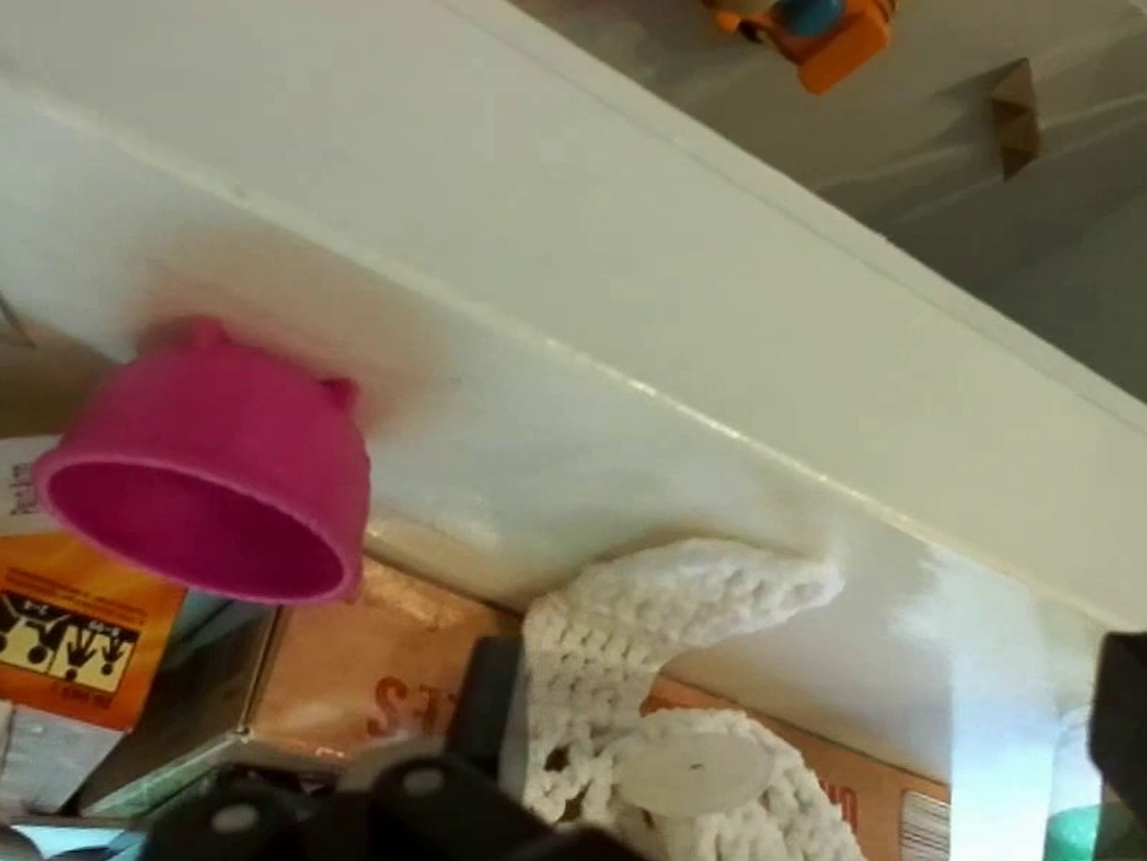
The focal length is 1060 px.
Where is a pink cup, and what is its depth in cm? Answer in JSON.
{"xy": [209, 472], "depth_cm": 17.2}
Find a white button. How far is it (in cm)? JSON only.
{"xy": [690, 776], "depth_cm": 23.9}
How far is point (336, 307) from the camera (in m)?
0.184
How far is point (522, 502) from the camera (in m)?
0.239
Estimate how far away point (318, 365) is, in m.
0.201
